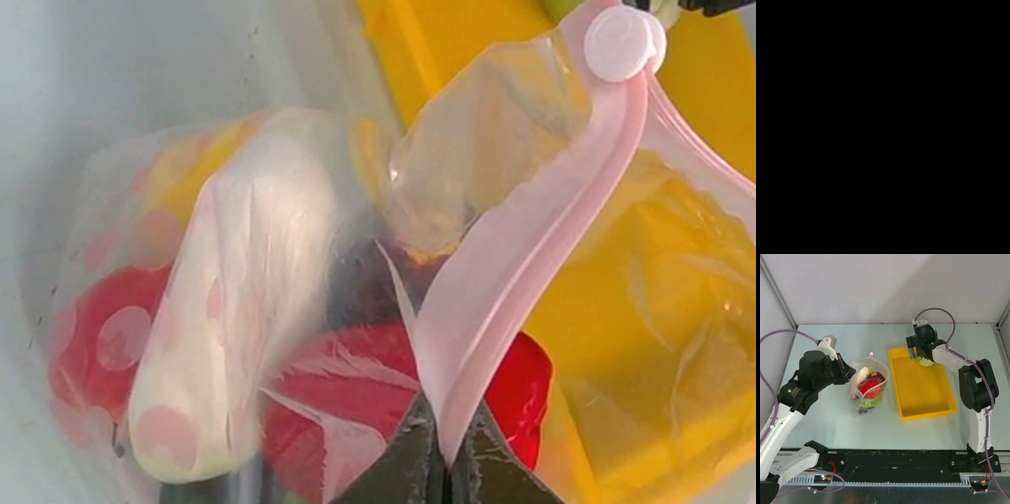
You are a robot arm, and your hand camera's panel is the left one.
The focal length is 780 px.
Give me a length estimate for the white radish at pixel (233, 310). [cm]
It's about 14.1 centimetres long.
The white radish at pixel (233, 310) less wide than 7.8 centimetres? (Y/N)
Y
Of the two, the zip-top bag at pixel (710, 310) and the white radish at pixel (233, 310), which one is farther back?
It would be the zip-top bag.
